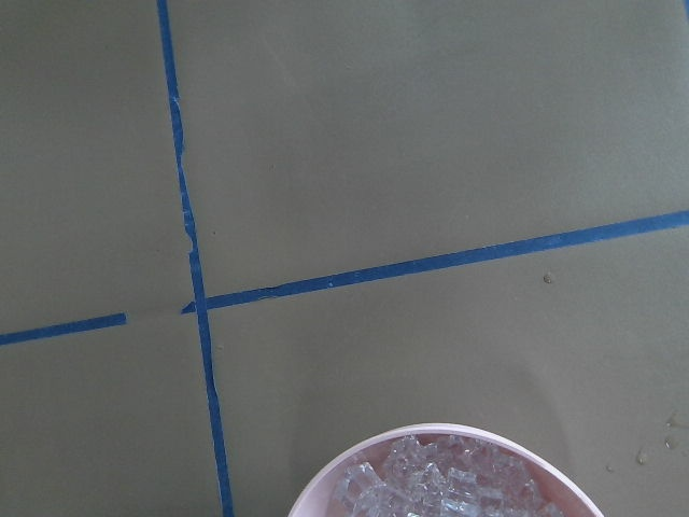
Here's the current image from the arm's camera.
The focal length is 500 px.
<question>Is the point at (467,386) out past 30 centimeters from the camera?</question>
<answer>yes</answer>
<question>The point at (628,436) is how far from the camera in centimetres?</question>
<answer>about 34 centimeters</answer>
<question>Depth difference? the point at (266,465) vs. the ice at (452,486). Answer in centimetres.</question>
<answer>about 7 centimeters</answer>
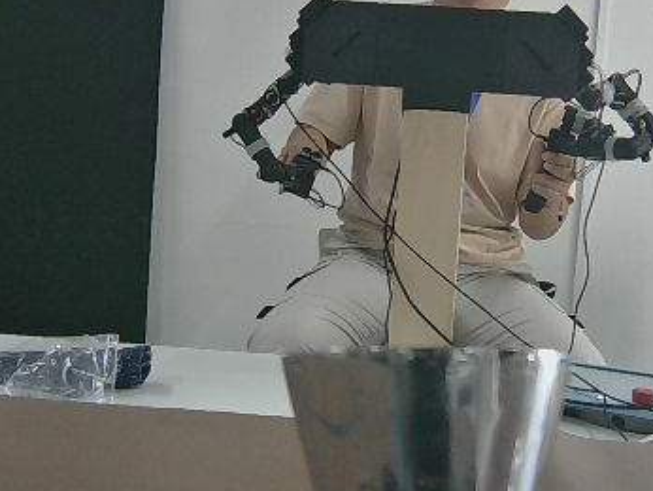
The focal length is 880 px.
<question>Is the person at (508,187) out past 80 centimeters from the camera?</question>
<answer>yes</answer>
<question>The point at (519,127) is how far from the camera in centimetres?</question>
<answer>about 183 centimeters</answer>
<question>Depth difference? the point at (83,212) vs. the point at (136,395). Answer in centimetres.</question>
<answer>about 137 centimeters</answer>
